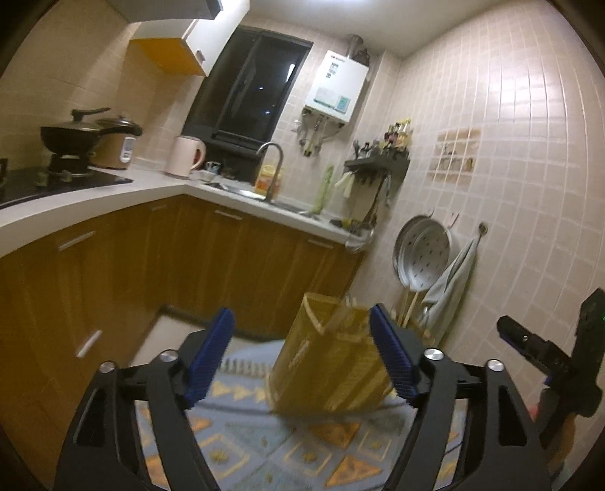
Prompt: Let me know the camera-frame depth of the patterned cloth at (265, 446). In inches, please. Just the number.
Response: 7.3

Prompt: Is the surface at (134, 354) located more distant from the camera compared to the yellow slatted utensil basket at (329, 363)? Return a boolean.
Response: True

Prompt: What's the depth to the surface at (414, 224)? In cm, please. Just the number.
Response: 81.9

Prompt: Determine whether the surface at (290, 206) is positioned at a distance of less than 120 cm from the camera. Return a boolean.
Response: False

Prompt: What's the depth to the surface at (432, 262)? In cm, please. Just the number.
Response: 74.8

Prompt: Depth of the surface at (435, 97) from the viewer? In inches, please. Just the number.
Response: 34.4

